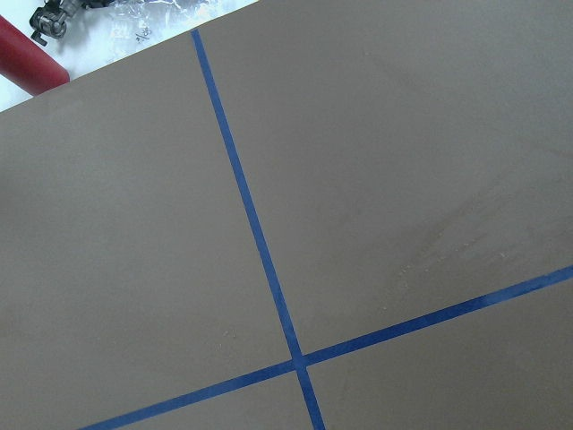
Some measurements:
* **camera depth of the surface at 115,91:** 0.50 metres
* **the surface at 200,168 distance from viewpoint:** 0.45 metres
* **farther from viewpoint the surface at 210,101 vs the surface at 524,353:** The surface at 210,101
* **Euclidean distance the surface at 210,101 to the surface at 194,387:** 0.30 metres
